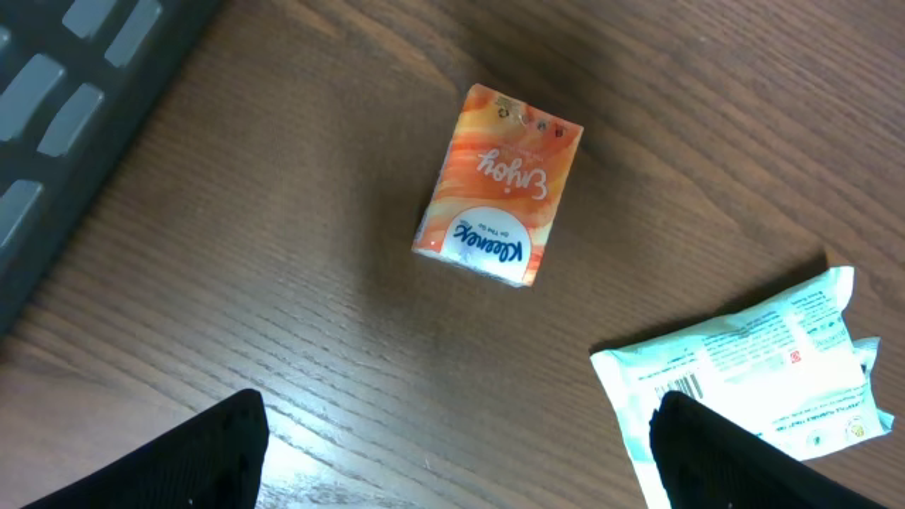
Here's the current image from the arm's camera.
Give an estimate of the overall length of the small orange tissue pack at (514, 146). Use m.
0.074

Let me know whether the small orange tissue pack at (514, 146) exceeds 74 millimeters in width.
no

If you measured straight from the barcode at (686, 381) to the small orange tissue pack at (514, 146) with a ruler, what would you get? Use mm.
131

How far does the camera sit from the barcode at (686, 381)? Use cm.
20.7

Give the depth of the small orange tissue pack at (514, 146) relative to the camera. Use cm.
19.3

